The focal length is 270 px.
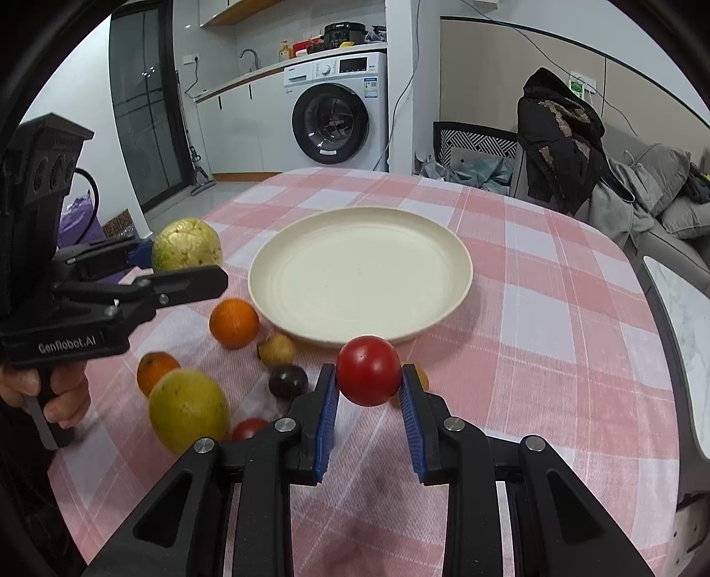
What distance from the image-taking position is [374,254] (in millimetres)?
270

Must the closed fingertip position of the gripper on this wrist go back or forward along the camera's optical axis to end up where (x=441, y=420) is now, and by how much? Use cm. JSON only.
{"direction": "back", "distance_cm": 5.1}

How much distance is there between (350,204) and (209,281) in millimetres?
287

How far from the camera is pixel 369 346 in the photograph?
0.107m

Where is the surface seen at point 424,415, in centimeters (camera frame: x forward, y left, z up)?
(8.0, -1.8, -3.4)

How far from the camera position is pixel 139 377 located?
143mm

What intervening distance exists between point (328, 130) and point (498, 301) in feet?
5.381

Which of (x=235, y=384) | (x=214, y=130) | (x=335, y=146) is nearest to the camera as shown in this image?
(x=235, y=384)

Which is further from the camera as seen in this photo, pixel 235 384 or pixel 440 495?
pixel 235 384

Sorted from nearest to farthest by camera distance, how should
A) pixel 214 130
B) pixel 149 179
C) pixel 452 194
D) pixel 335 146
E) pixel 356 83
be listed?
pixel 452 194
pixel 356 83
pixel 335 146
pixel 149 179
pixel 214 130

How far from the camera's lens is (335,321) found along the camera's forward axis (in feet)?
0.691

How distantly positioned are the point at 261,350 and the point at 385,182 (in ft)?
1.234

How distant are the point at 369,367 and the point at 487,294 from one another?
172mm

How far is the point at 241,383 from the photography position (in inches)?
6.90

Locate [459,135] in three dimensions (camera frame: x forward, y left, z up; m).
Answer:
(1.434, -0.599, 1.112)

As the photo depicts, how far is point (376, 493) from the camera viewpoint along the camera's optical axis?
123mm

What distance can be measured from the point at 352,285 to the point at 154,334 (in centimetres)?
20.5

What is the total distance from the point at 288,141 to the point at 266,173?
402 millimetres

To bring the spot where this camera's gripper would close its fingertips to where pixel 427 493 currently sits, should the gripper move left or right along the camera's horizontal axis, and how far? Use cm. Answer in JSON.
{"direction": "right", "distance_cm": 3.2}

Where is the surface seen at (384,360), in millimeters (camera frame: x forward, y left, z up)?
(104, -7, -20)

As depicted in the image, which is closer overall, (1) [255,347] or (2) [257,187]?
(1) [255,347]

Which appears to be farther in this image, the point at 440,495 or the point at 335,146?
the point at 335,146

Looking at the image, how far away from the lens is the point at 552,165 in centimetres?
66.2

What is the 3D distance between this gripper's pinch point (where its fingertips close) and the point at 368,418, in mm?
41

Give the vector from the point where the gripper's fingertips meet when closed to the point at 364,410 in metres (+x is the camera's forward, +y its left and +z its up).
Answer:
(0.031, 0.002, -0.027)

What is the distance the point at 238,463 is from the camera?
0.203 ft

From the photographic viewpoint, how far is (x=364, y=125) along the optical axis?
1136 mm
